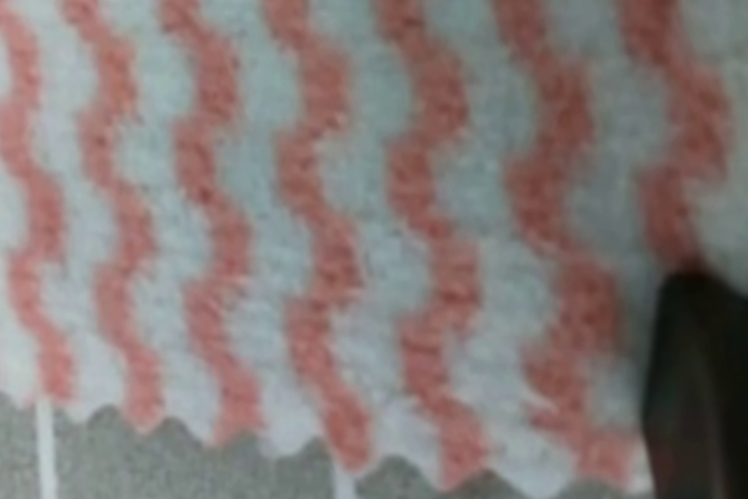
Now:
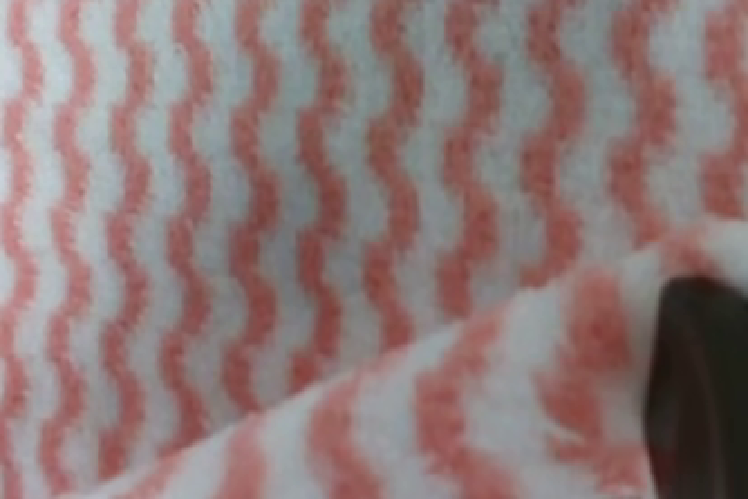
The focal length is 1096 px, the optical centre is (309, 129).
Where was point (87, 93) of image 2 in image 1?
out of view
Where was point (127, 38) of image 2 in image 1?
out of view
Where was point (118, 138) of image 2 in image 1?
out of view
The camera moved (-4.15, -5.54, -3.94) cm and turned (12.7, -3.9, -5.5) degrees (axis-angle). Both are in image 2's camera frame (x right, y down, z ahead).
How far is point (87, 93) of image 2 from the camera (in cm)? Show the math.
Match in image 1: out of view, so can't triangulate
Depth by eye ≈ 22.4 cm
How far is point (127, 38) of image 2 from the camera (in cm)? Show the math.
Match in image 1: out of view, so can't triangulate
Depth by eye ≈ 22.0 cm
